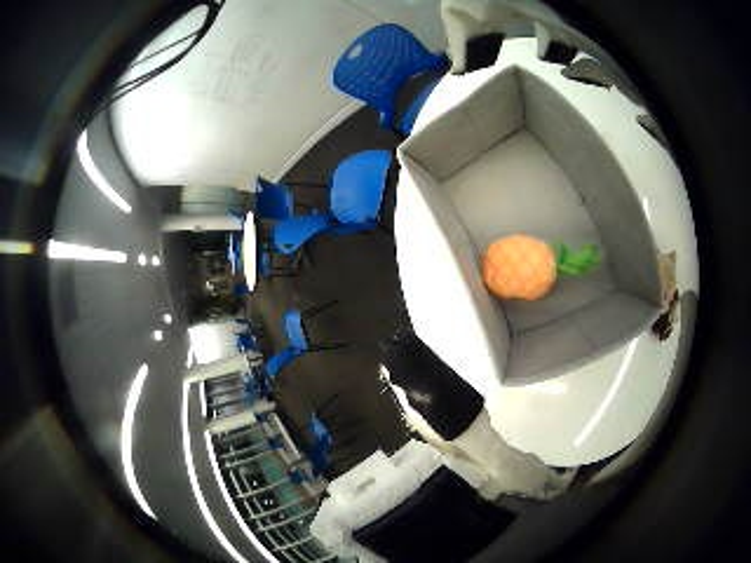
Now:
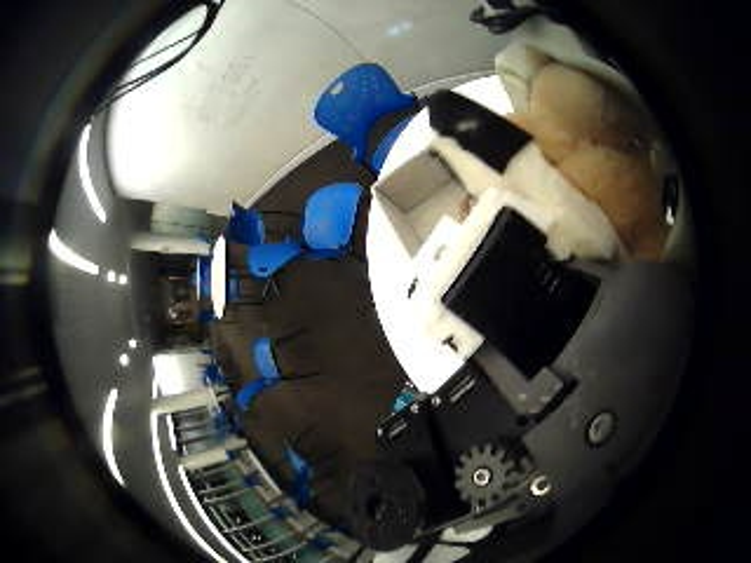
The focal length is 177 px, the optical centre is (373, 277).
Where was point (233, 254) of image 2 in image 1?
[265, 228]
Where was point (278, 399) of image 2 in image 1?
[307, 366]
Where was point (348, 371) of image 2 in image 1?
[375, 345]
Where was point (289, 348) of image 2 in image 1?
[319, 319]
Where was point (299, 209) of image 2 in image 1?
[327, 181]
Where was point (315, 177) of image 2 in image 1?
[343, 146]
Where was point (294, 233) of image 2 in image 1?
[323, 205]
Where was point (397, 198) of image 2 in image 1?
[432, 164]
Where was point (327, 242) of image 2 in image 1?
[354, 216]
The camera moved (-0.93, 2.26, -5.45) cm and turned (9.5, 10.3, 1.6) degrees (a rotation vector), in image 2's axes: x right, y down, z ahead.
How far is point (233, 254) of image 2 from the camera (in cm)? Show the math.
Match in image 1: (265, 228)
Lens distortion: too large to triangulate
Depth ≈ 302.9 cm
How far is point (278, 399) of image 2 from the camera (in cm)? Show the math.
Match in image 1: (307, 366)
Lens distortion: too large to triangulate
Depth ≈ 224.9 cm
